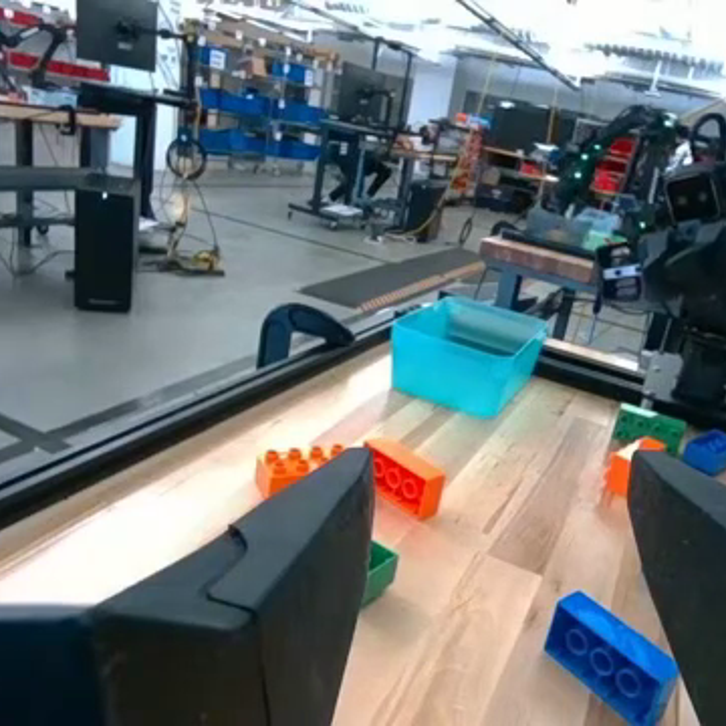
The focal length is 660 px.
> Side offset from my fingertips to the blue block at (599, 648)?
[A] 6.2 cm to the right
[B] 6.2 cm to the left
A
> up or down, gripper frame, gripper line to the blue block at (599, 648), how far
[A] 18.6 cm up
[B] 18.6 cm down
B
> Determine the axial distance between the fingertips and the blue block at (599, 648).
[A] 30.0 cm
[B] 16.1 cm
B
